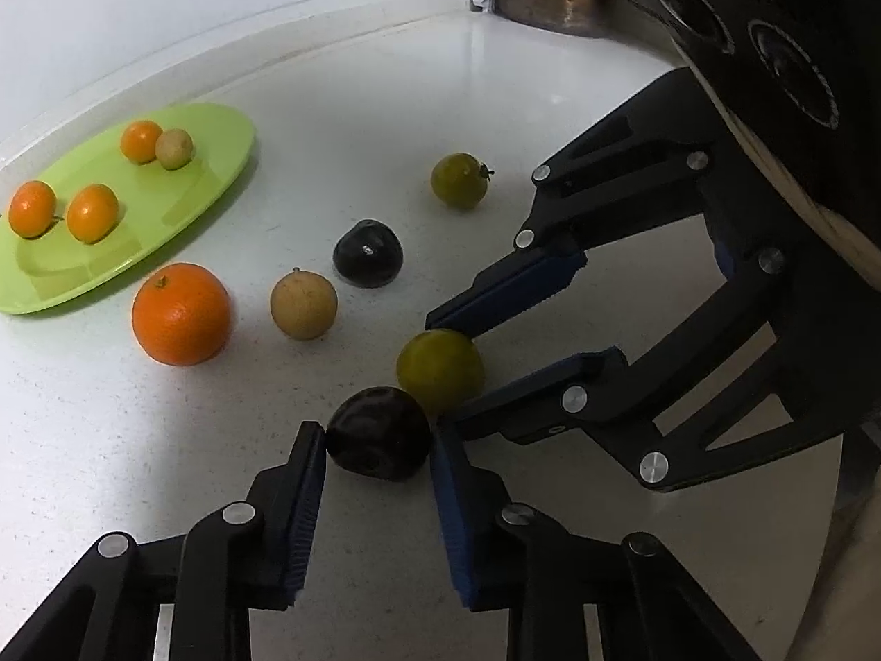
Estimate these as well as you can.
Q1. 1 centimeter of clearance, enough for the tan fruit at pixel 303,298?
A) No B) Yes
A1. A

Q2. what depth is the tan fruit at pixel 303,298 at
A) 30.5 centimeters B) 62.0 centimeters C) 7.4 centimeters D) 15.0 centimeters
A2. D

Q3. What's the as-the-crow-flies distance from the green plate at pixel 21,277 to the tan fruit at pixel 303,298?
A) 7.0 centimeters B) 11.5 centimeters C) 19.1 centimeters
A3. C

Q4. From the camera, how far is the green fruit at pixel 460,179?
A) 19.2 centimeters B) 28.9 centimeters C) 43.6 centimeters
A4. A

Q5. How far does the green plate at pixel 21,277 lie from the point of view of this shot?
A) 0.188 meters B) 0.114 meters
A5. A

